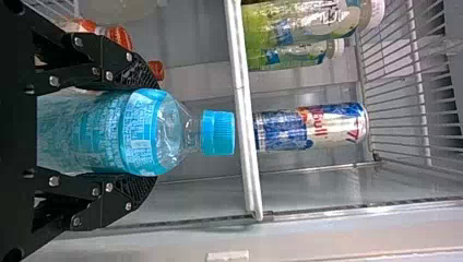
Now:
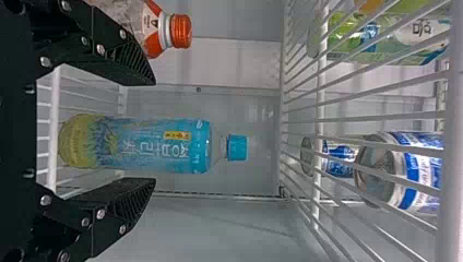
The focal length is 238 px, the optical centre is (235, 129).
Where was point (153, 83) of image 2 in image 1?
hidden
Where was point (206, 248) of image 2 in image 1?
[186, 201]
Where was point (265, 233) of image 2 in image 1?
[227, 191]
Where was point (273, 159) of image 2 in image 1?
hidden
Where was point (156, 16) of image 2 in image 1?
hidden
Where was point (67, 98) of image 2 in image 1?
hidden
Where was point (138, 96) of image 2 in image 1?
hidden
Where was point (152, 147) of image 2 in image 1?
hidden
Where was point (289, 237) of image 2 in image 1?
[241, 191]
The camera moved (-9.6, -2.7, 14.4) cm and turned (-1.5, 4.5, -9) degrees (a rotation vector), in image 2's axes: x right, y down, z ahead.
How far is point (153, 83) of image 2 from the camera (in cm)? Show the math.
Match in image 1: hidden, so can't triangulate
Depth by eye ≈ 19.0 cm
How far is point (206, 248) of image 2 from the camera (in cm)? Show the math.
Match in image 1: (186, 201)
Lens distortion: small
Corrected for the turn = (186, 201) rotated by (1.5, -4.5, 9) degrees = (156, 186)
Shift in y = 186 - 248 = -62 px
Pixels from centre = 186 - 129 = 57 px
Depth = (focal length * move down - pixels from centre * move ahead) / shift = (238 * (-2.7) - 57 * 14.4) / (-62) = (-642.6 - 820.8) / (-62) = -1463.4 / (-62) = 23.6 cm
